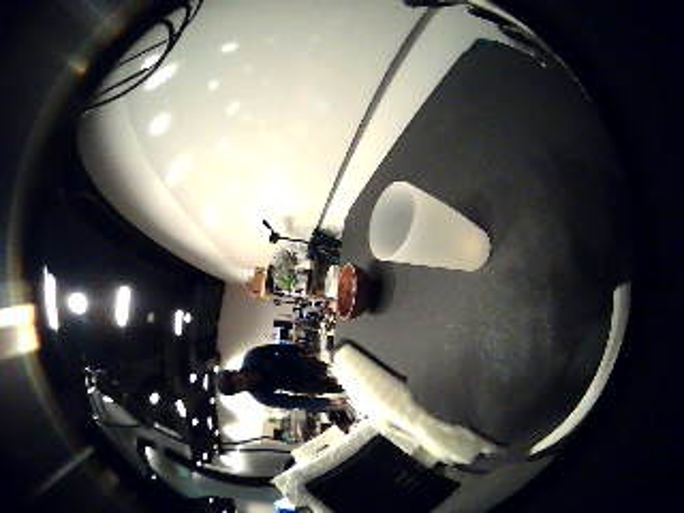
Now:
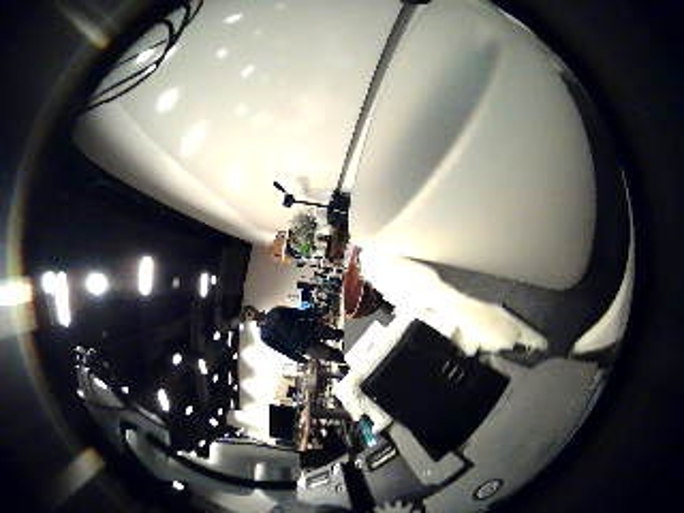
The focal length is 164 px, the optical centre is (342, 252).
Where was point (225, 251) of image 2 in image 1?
[199, 287]
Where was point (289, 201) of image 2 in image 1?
[275, 238]
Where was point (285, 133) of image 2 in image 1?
[278, 179]
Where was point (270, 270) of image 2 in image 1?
[244, 309]
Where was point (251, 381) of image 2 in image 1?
[232, 427]
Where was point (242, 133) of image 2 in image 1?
[240, 175]
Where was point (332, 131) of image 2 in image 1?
[318, 180]
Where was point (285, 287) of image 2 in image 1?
[261, 326]
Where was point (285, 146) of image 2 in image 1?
[276, 189]
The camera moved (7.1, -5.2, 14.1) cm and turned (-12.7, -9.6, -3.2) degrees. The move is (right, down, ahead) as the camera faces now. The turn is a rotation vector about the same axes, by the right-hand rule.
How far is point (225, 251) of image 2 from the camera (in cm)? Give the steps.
In image 1: (199, 287)
Lens distortion: too large to triangulate
Depth by eye ≈ 458.2 cm
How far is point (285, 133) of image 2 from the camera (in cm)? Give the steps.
In image 1: (278, 179)
Lens distortion: too large to triangulate
Depth by eye ≈ 63.6 cm
